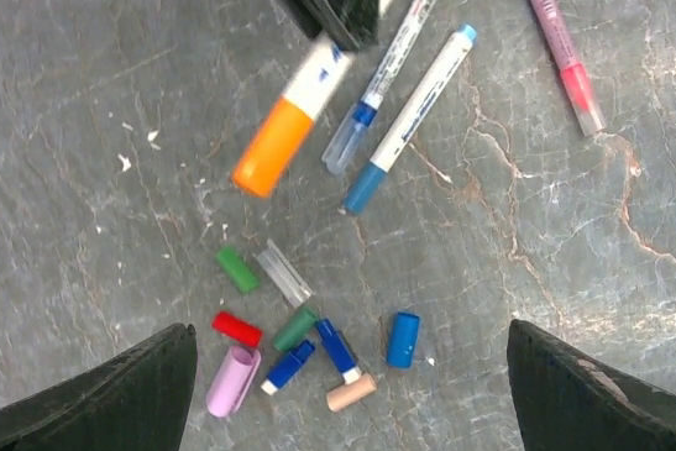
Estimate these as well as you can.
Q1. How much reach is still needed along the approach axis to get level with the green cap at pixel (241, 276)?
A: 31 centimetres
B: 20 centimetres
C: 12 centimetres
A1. C

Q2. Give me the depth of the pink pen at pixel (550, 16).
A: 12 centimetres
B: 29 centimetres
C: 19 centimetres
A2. B

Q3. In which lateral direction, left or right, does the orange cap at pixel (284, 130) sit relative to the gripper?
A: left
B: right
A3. A

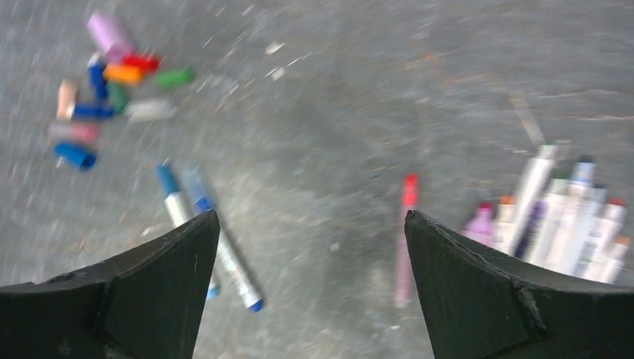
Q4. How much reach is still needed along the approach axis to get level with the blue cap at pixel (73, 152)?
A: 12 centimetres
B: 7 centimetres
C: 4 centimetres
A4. A

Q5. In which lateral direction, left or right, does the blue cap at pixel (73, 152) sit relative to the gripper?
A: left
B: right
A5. A

